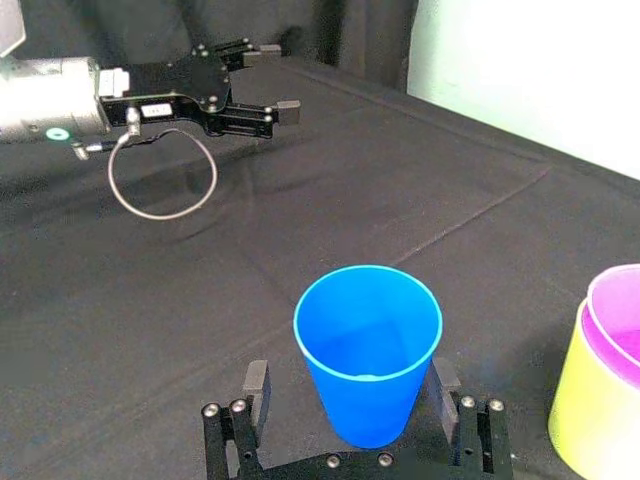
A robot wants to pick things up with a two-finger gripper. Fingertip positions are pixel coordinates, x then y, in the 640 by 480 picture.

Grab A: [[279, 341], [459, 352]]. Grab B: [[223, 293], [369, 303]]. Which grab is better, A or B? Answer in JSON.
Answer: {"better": "A", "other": "finger_hits_object"}

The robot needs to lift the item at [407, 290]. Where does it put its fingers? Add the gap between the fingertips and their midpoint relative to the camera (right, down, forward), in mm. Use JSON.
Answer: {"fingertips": [[279, 352], [458, 356]], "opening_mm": 85, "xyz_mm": [21, 52, 188]}

